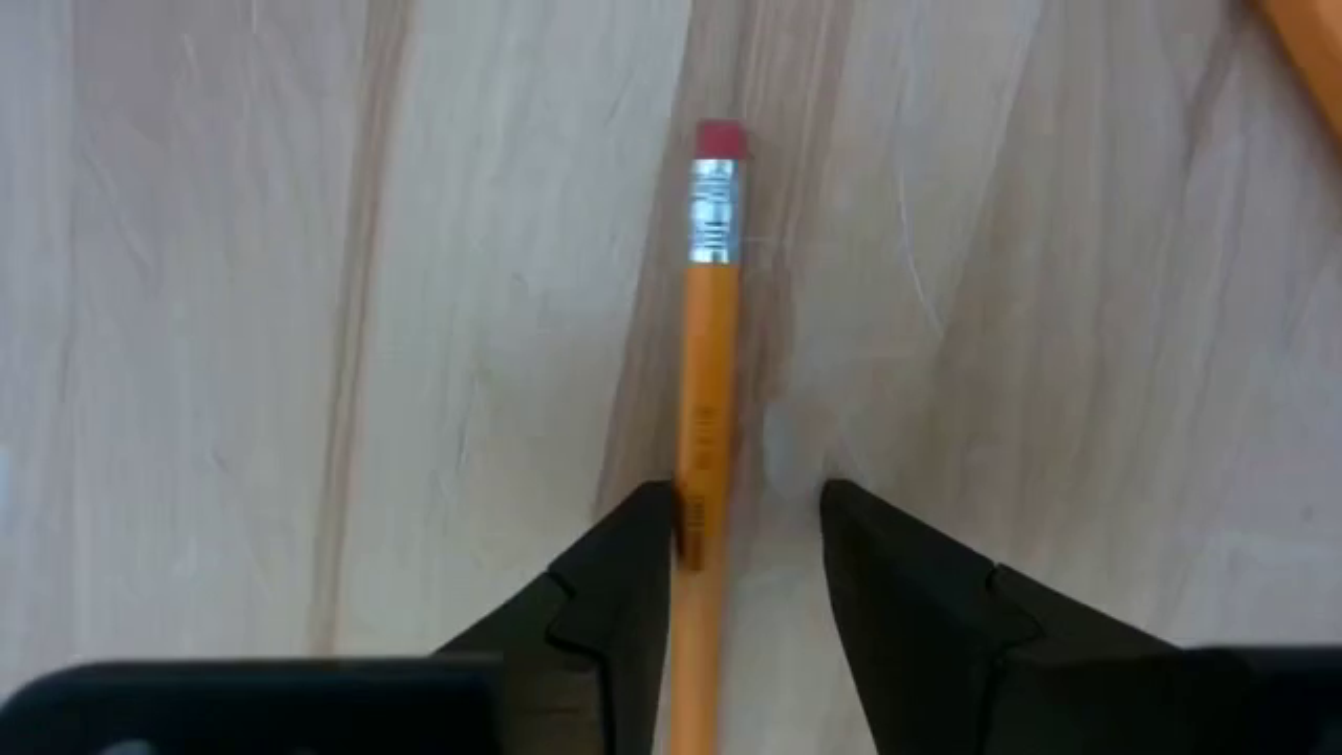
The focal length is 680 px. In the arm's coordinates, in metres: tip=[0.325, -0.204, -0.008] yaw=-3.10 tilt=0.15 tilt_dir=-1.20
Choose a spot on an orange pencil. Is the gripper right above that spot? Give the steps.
Orange pencil: at (709, 399)
Where the gripper would land: (739, 503)
Gap right in the picture: about -0.005 m
Gap up in the picture: about 0.019 m
Picture right, in the arm's axes = (cos(yaw), sin(yaw)) = (cos(-3.10), sin(-3.10)) = (-0.999, -0.042)
Picture up, in the arm's axes = (-sin(yaw), cos(yaw)) = (0.042, -0.999)
Move = gap right * picture right + gap up * picture up = -0.005 * (-0.999, -0.042) + 0.019 * (0.042, -0.999) = (0.006, -0.019) m
New position = tip + move = (0.325, -0.204) + (0.006, -0.019) = (0.331, -0.223) m
Length of the move = sqrt(0.006^2 + (-0.019)^2) = 0.01992 m
Lined up (within 0.02 m)? 0.01992 < 0.02, so yes
